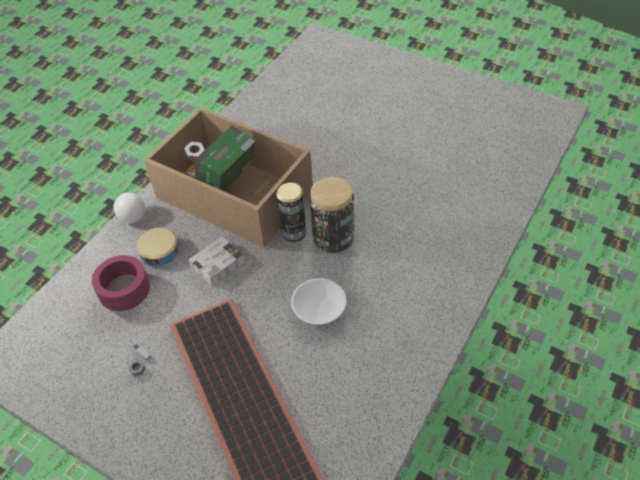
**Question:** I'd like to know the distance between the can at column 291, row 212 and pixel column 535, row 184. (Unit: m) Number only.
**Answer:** 0.57

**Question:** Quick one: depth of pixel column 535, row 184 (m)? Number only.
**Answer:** 1.52

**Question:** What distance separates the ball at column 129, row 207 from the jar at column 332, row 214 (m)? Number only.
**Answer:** 0.45

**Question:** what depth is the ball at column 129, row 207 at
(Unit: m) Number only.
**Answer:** 1.45

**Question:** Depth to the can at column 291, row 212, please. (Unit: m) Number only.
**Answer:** 1.37

